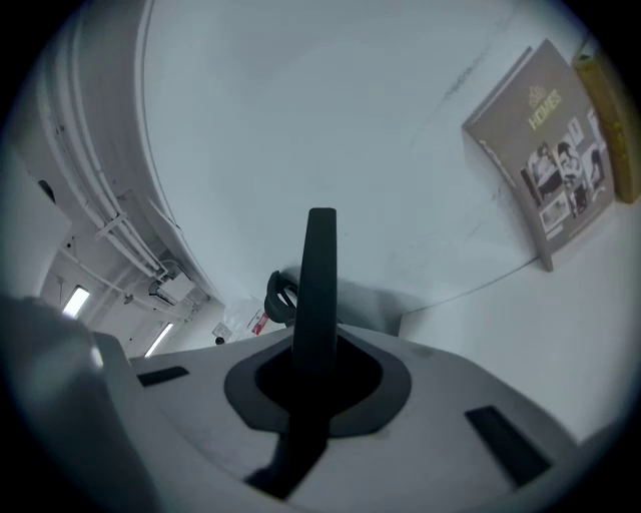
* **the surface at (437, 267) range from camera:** 250 mm
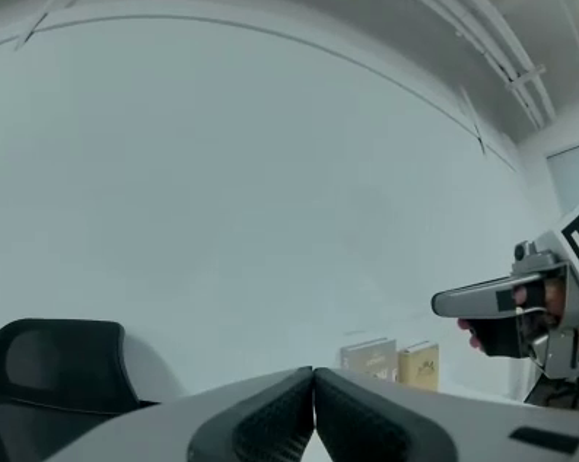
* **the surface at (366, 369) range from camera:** 500 mm
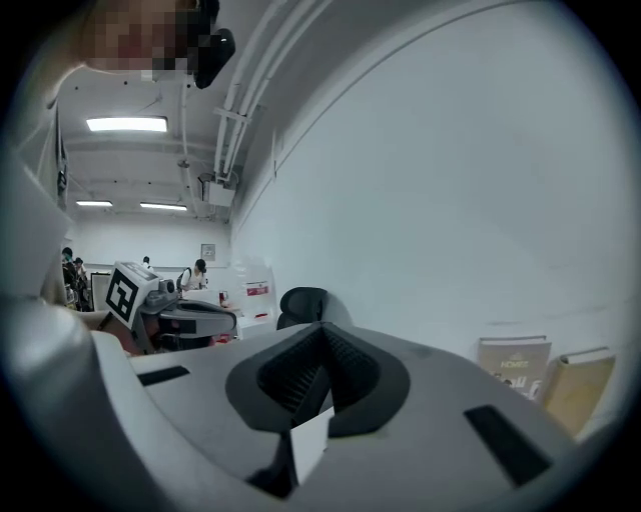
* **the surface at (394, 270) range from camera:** 437 mm
